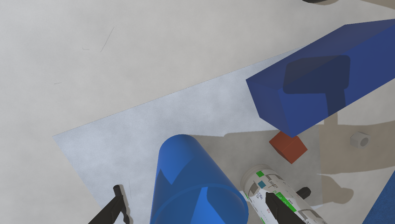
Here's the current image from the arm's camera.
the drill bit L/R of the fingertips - left
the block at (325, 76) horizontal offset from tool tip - 13 cm to the right
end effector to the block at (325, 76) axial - 6 cm
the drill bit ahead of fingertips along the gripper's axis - 11 cm
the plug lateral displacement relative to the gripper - 19 cm to the right
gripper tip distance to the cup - 2 cm
